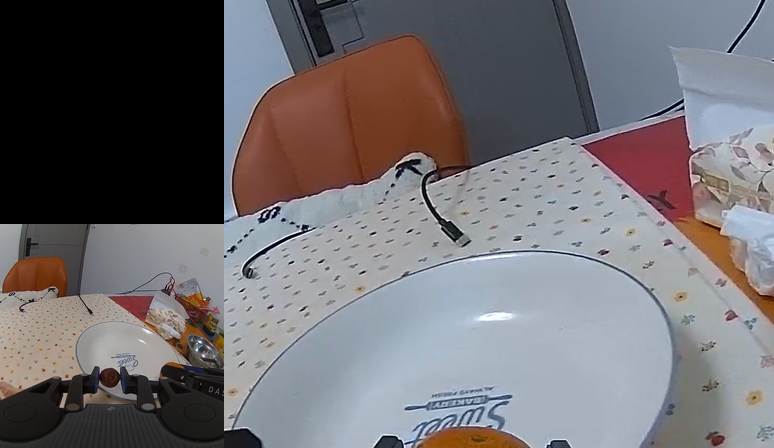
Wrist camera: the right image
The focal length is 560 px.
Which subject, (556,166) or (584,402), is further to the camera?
(556,166)

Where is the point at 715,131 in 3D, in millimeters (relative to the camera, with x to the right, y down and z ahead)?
(138, -63, 339)

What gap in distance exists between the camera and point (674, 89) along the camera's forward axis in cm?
131.0

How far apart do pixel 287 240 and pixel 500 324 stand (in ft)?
1.276

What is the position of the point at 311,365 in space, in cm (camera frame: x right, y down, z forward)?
(-10.4, 7.6, 28.9)

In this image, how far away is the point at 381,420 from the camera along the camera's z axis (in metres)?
0.268

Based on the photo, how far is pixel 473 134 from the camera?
6.115 ft

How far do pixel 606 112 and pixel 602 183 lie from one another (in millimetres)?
1400

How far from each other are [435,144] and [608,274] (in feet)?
2.167

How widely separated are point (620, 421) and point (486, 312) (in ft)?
0.400

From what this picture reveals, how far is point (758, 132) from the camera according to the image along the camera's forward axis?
31.5cm

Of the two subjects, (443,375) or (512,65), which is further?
(512,65)

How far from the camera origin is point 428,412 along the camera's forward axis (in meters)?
0.264

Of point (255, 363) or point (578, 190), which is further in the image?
point (578, 190)

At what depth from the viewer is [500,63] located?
180.3cm

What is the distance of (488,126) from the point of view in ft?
6.127

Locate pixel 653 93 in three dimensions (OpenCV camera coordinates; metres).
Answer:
(0.407, -0.354, 1.421)

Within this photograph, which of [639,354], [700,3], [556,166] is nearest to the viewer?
[639,354]

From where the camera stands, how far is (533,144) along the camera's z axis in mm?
1922

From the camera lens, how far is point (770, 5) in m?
0.842

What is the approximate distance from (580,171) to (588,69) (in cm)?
140.6

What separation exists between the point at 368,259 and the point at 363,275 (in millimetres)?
36

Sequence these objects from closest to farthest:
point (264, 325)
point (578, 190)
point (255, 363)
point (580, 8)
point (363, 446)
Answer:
1. point (363, 446)
2. point (255, 363)
3. point (264, 325)
4. point (578, 190)
5. point (580, 8)
